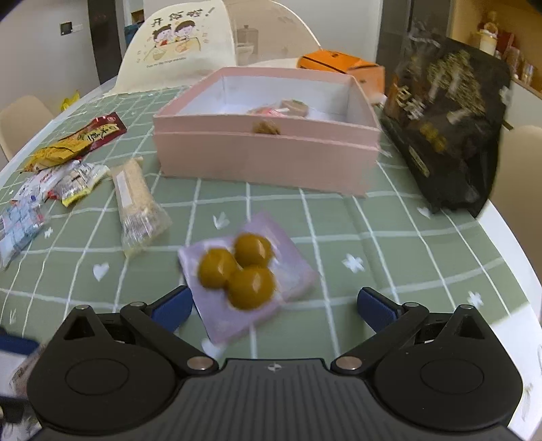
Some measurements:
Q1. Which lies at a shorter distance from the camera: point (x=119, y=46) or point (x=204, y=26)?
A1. point (x=204, y=26)

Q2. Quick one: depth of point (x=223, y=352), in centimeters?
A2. about 12.9 centimetres

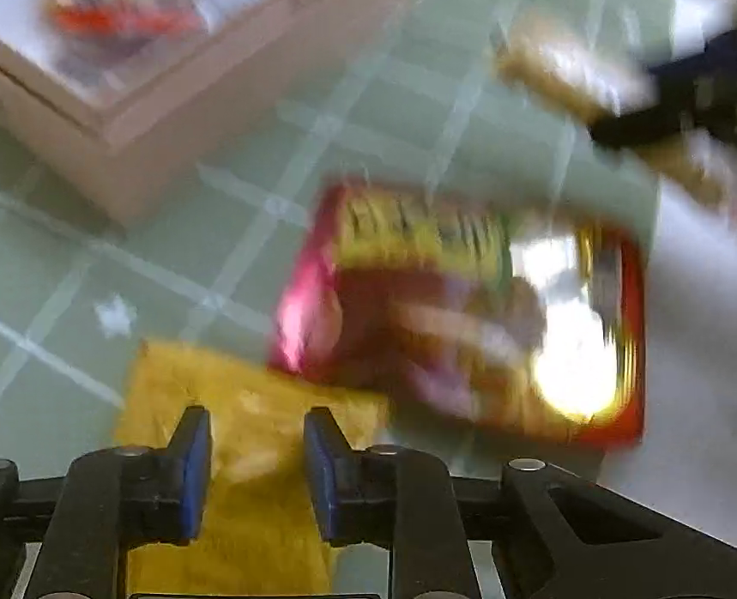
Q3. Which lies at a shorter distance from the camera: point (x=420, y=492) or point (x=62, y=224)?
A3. point (x=420, y=492)

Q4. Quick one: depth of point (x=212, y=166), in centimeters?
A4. about 25.0 centimetres

